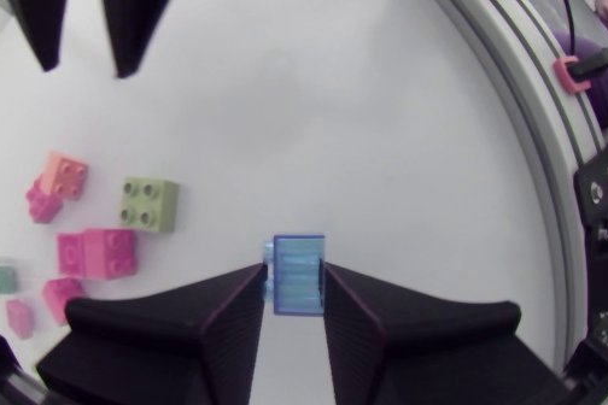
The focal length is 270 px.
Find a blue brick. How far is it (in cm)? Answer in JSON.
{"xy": [298, 268], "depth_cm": 10.6}
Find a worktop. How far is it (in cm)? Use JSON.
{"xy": [425, 169], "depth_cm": 15.1}
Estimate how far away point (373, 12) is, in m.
0.167
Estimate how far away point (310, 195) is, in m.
0.155
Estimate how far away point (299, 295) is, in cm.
10.4
